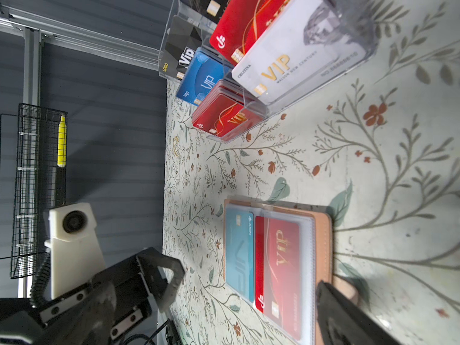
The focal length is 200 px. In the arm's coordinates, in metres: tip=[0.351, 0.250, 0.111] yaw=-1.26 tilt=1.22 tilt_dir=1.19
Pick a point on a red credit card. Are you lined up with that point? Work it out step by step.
Red credit card: at (248, 17)
Going straight down, the gripper lands at: (348, 268)
Gap right in the picture ≈ -0.013 m
Gap up in the picture ≈ 0.168 m
Picture right, in the arm's axes = (cos(yaw), sin(yaw)) = (cos(-1.26), sin(-1.26)) = (0.306, -0.952)
Picture up, in the arm's axes = (-sin(yaw), cos(yaw)) = (0.952, 0.306)
Move = gap right · picture right + gap up · picture up = -0.013 · (0.306, -0.952) + 0.168 · (0.952, 0.306) = (0.156, 0.064) m
Goal = tip + move = (0.351, 0.250) + (0.156, 0.064) = (0.507, 0.314) m
Distance to move = √(0.156² + 0.064²) = 0.169 m
Lined up (within 0.02 m)? 0.169 ≥ 0.02, so no
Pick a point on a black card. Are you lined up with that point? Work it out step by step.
Black card: at (213, 11)
Going straight down, the gripper lands at: (348, 268)
Gap right in the picture ≈ -0.045 m
Gap up in the picture ≈ 0.197 m
Picture right, in the arm's axes = (cos(yaw), sin(yaw)) = (cos(-1.26), sin(-1.26)) = (0.306, -0.952)
Picture up, in the arm's axes = (-sin(yaw), cos(yaw)) = (0.952, 0.306)
Move = gap right · picture right + gap up · picture up = -0.045 · (0.306, -0.952) + 0.197 · (0.952, 0.306) = (0.174, 0.103) m
Goal = tip + move = (0.351, 0.250) + (0.174, 0.103) = (0.525, 0.353) m
Distance to move = √(0.174² + 0.103²) = 0.202 m
Lined up (within 0.02 m)? 0.202 ≥ 0.02, so no
